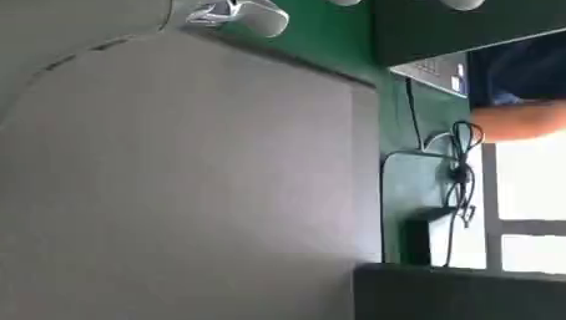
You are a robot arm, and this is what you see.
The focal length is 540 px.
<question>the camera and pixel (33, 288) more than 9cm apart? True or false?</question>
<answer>True.</answer>
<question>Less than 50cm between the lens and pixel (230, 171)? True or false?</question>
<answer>True.</answer>
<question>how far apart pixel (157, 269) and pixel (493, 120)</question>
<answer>Just about 71.5cm.</answer>
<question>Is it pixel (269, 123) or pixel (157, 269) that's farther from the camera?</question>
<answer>The farther one is pixel (269, 123).</answer>
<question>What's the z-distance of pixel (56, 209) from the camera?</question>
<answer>It's 20.5cm away.</answer>
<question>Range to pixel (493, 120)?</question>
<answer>Roughly 82.7cm from the viewpoint.</answer>
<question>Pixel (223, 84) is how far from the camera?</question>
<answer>That's 27.6cm.</answer>
